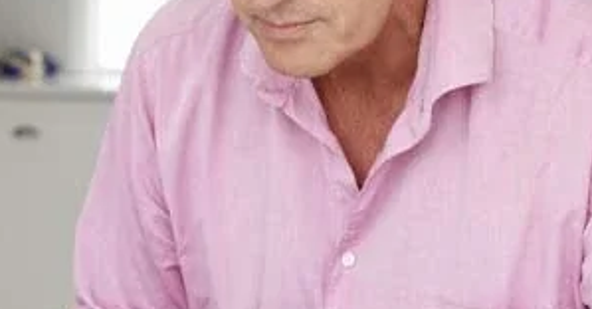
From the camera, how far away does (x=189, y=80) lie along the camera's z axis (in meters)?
1.88

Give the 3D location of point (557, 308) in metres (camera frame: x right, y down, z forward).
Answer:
(0.20, 0.12, 1.75)

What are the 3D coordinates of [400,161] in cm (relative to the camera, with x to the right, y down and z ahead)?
(8, 1, 178)

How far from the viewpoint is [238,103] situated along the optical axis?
6.17ft

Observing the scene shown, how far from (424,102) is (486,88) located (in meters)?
0.05

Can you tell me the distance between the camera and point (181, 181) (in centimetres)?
188

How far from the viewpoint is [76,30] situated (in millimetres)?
7261

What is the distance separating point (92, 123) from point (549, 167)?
5057mm

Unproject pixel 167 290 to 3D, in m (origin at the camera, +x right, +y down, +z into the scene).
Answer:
(-0.11, 0.12, 1.94)

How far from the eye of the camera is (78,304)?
1.96 metres

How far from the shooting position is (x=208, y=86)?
6.16 ft

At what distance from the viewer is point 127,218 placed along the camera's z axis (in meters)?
1.92

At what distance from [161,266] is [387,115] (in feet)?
0.78

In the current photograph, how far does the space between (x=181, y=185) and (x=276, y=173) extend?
0.09m

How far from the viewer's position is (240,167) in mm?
1858

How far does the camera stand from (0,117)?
6.72m

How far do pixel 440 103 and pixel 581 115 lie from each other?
5.1 inches

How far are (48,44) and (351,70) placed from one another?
216 inches
